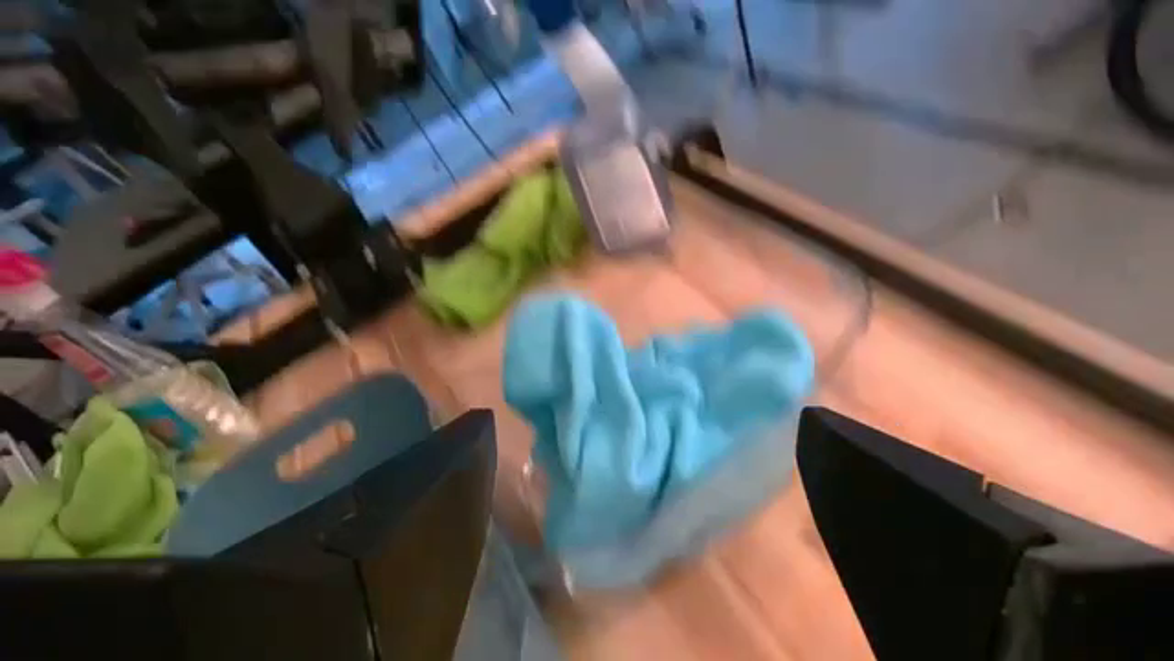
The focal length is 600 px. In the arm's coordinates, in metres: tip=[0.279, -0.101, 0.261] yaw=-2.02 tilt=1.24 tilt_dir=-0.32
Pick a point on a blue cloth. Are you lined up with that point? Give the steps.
Blue cloth: pixel (657, 412)
Going straight down, the gripper lands: below the image
Offset right in the image: about -0.042 m
Offset up in the image: about 0.172 m
Image right, in the arm's axes = (cos(yaw), sin(yaw)) = (cos(-2.02), sin(-2.02)) = (-0.434, -0.901)
Image up, in the arm's axes = (-sin(yaw), cos(yaw)) = (0.901, -0.434)
Move = offset right * image right + offset up * image up = -0.042 * (-0.434, -0.901) + 0.172 * (0.901, -0.434) = (0.173, -0.037) m
Target = tip + move = (0.279, -0.101) + (0.173, -0.037) = (0.452, -0.138) m
Length of the move = sqrt(0.173^2 + (-0.037)^2) = 0.177 m
Lined up (within 0.02 m)? 0.177 >= 0.02, so no
